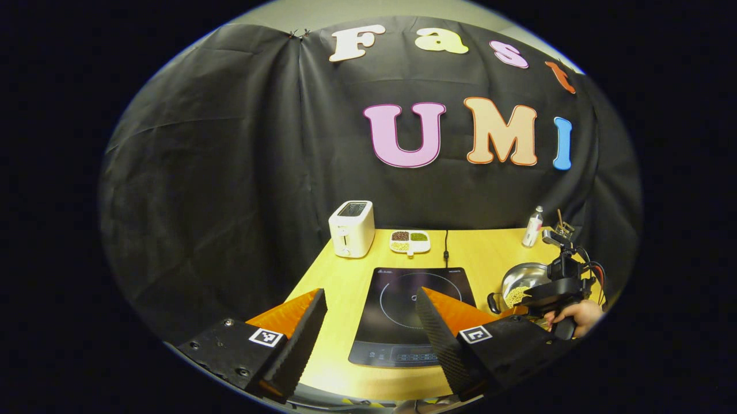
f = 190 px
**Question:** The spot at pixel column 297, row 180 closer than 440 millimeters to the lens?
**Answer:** no

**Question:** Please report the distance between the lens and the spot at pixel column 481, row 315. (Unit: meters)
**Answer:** 0.081 meters

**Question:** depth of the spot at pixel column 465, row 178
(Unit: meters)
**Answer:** 0.640 meters

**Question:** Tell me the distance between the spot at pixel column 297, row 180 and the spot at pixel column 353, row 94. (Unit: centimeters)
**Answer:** 47.9 centimeters

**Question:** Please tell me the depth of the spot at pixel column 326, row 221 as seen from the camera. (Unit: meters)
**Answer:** 0.838 meters

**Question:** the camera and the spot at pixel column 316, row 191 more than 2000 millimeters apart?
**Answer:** no

